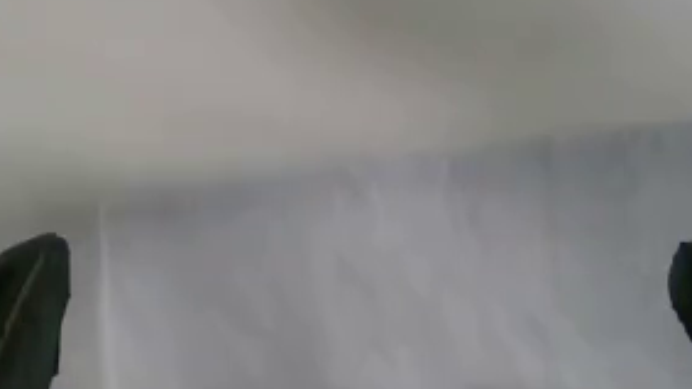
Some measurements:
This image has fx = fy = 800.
Q1. How far into the scene is pixel <597, 231>, counting from the camera? In cm, please.
A1. Maybe 72cm.

Q2. i need the depth for pixel <385, 363>
In cm, please.
A2. Somewhere near 81cm.

Q3. When you look at this picture and think about how far things are from the camera, which would you say is nearer, pixel <138, 236> or pixel <409, 348>?
A3. The nearer one is pixel <409, 348>.

Q4. Give the depth of pixel <162, 375> relative to the camera. In cm, please.
A4. 96cm, roughly.

Q5. From this vantage point, how far off is pixel <380, 238>? In cm, please.
A5. Estimated at 83cm.

Q6. depth from camera for pixel <394, 316>
In cm, please.
A6. 81cm or so.

